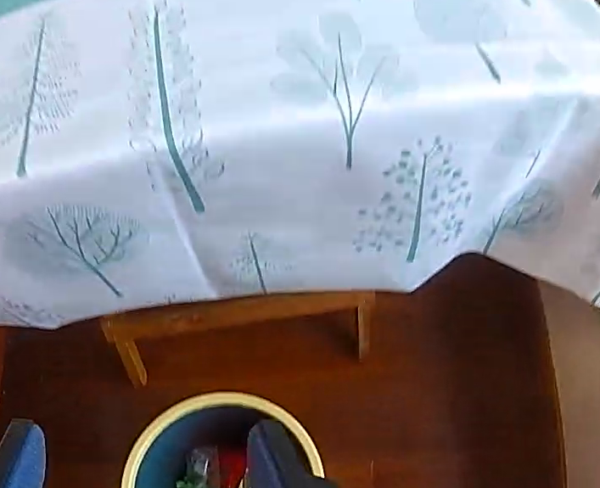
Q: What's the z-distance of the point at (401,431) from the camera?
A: roughly 84.5 cm
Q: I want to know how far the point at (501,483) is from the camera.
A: roughly 79.8 cm
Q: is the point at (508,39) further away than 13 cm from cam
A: yes
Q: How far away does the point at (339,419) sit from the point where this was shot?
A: roughly 85.7 cm
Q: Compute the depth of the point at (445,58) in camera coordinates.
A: roughly 28.7 cm
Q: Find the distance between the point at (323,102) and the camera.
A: roughly 27.3 cm
